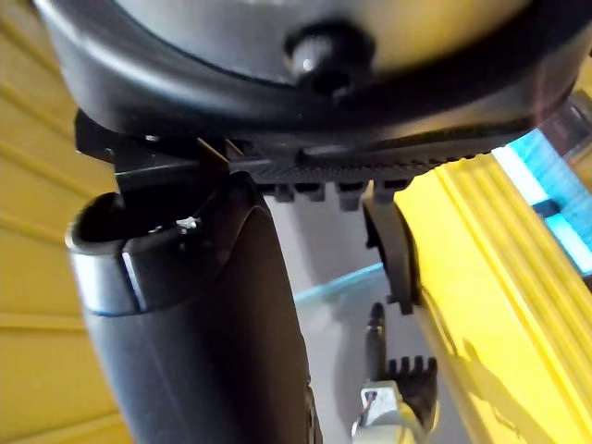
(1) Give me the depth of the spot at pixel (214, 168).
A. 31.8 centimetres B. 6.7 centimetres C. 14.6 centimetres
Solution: B.
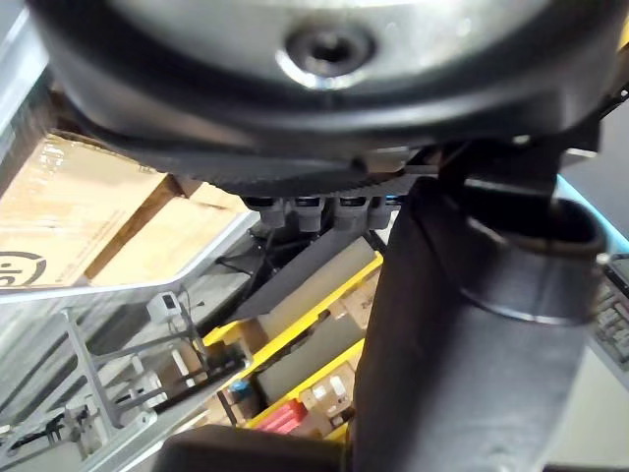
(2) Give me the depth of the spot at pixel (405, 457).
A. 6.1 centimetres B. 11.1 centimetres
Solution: A.
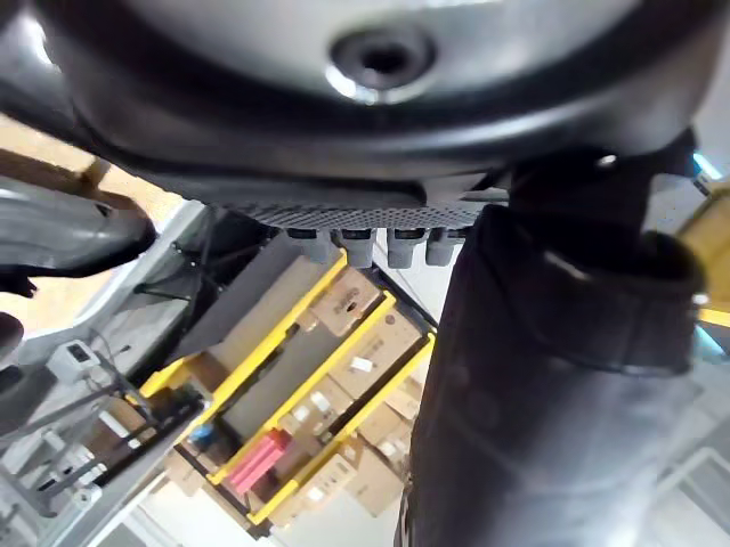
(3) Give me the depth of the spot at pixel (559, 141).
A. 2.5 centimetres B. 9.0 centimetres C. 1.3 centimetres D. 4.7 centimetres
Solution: D.
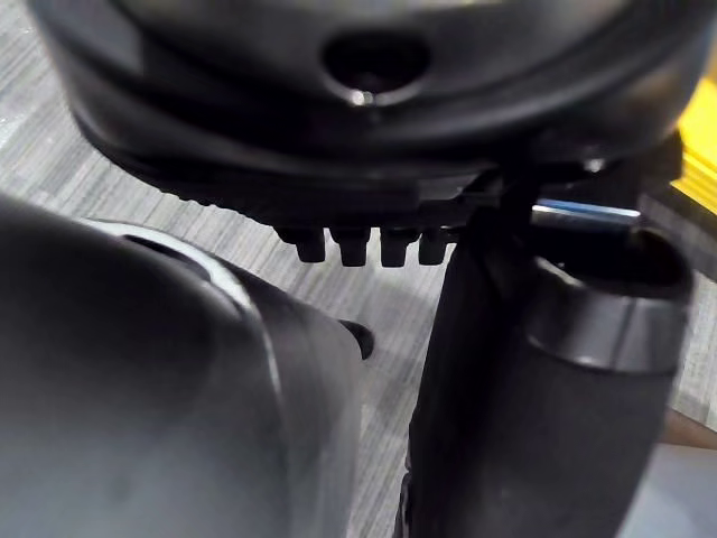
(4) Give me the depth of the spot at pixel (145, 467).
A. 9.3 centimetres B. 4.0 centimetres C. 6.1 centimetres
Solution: C.
